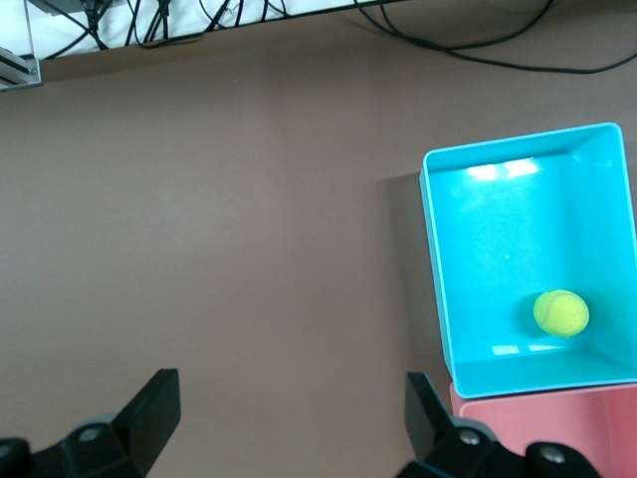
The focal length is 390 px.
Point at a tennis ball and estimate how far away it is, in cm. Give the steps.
Pixel: (560, 311)
Edges: (561, 290), (561, 336)
Apparent size = 336 − 290 = 46 px
True size ≈ 6.2 cm
Distance from the camera = focal length × true size / apparent size = 390 × 6.2 / 46 = 52.6 cm
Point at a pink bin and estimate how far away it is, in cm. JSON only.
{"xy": [593, 420], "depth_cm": 55.4}
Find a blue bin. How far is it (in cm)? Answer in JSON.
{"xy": [530, 213], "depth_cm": 56.9}
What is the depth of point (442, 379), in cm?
58.0
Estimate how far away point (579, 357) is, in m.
0.541
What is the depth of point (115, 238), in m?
0.627
